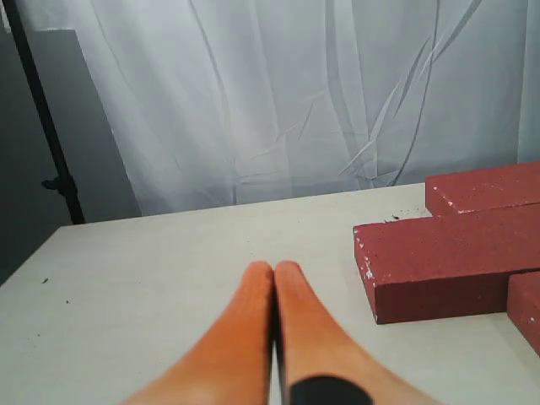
In the photo, the large brick at column 524, row 287 is found to the right of the gripper.
Projected onto the approach axis, the distance from the fingertips to the large brick at column 524, row 287 comes to 22.0 cm.
